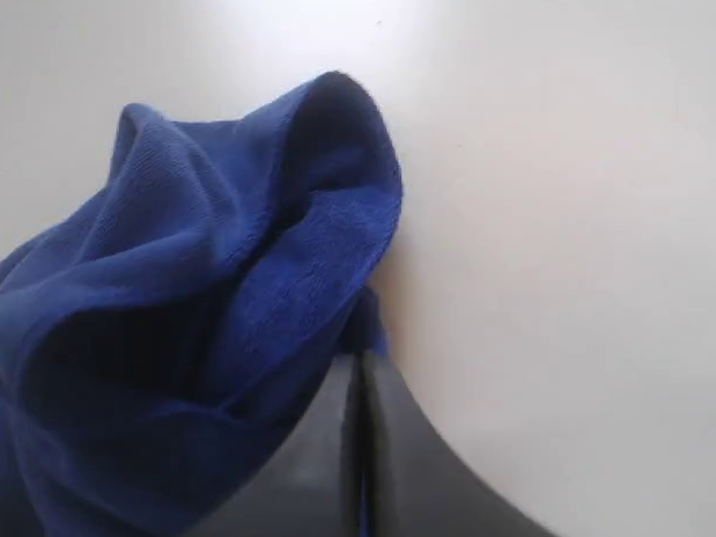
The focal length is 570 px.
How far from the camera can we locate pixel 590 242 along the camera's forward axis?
252mm

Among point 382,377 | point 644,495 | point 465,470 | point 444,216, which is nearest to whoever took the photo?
point 465,470

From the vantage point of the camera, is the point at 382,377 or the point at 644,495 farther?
the point at 644,495

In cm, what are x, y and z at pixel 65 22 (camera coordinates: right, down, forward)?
(-17.8, -14.9, 34.2)

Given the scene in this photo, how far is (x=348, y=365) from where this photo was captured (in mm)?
110

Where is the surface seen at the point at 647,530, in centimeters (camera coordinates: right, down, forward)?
(10.0, 9.0, 20.3)

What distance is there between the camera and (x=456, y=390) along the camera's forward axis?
0.227 metres

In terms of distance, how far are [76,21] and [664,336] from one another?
14.15 inches

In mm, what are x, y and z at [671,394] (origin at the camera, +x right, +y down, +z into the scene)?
(119, 48, 222)

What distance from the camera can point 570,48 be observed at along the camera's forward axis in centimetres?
30.1

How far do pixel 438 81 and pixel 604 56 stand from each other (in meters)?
0.086

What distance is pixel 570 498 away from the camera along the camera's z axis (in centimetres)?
20.8

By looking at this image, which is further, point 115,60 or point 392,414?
point 115,60

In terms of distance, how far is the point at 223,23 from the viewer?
13.09 inches

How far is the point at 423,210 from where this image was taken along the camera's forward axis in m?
0.266

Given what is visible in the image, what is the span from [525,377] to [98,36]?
11.97 inches

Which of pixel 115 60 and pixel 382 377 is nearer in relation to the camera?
pixel 382 377

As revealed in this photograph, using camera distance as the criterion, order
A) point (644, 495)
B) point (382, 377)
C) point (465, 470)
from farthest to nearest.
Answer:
1. point (644, 495)
2. point (382, 377)
3. point (465, 470)

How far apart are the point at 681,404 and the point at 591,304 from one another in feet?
0.157

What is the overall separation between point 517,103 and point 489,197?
0.191 ft

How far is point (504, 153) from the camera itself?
0.276 m

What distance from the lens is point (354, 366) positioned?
0.361 ft

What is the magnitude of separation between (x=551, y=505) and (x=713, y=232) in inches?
5.45
